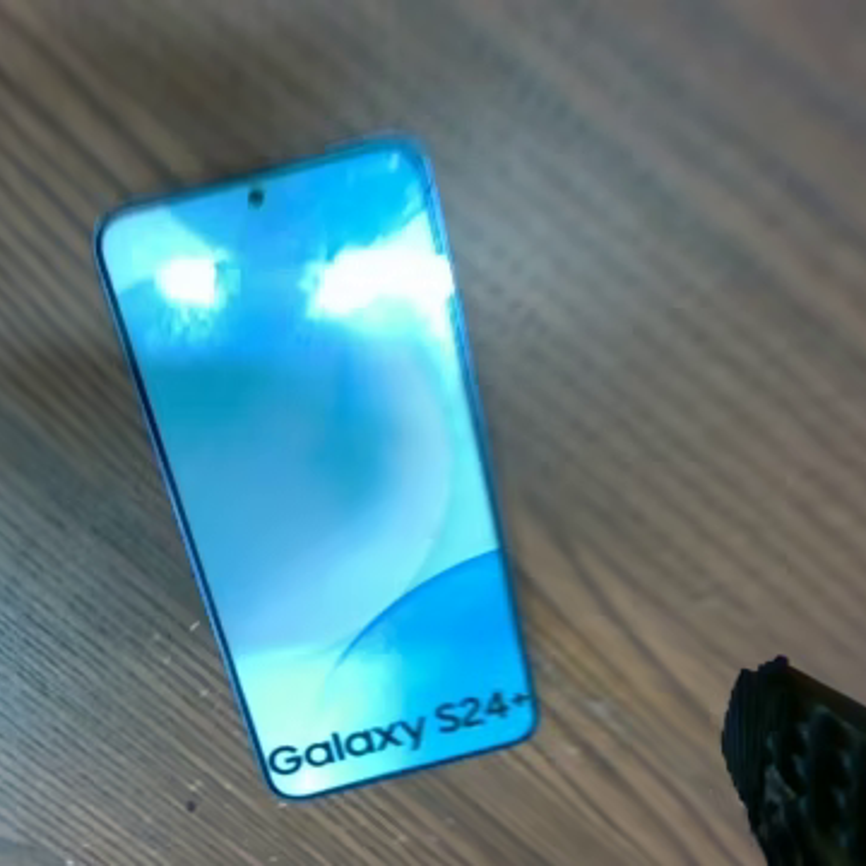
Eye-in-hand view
In this camera frame, the fingers aim at the phone at <280, 268> once they move up.
In the left-right direction, the phone at <280, 268> is displaced from the claw by 0.010 m to the left.
Measured from the camera, the phone at <280, 268> is 0.172 m away.
